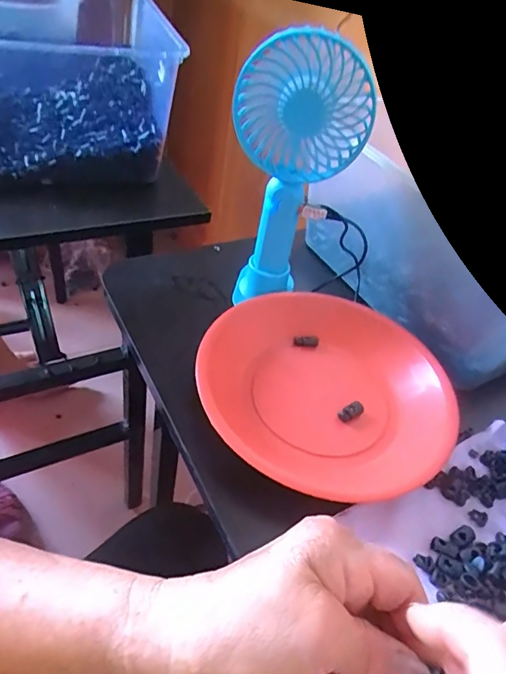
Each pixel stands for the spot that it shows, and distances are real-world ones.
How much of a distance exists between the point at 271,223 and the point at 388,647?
30.7 centimetres

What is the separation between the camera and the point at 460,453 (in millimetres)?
357

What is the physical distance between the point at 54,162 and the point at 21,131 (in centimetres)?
8.3

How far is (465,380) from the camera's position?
401 millimetres

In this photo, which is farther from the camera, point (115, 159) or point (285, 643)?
point (115, 159)

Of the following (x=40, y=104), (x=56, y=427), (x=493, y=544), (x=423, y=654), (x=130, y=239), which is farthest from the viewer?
(x=56, y=427)

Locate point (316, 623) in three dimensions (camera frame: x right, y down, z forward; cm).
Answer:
(2.5, 11.0, 18.5)

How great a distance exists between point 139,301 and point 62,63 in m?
0.388

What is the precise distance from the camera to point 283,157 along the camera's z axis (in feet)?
1.230

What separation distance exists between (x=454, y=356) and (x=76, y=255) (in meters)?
1.338

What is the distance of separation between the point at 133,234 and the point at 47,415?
81.6 centimetres

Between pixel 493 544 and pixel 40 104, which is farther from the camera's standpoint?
pixel 40 104

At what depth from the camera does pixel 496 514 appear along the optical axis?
32.5 centimetres

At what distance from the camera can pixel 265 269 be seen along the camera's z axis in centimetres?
43.7

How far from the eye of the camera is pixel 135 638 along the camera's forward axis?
19.5 centimetres

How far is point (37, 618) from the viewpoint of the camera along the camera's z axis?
207 mm

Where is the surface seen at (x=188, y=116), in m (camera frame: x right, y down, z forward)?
(-0.159, -0.546, 1.186)

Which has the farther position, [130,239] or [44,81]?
[44,81]

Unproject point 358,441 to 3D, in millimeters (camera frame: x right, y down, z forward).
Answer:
(79, 78, 360)

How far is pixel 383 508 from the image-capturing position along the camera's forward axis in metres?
0.320

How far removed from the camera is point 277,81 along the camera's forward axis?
34.3cm

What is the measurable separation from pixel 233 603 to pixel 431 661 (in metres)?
0.093

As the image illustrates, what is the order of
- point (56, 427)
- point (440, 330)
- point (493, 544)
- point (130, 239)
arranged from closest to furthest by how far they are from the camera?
1. point (493, 544)
2. point (440, 330)
3. point (130, 239)
4. point (56, 427)
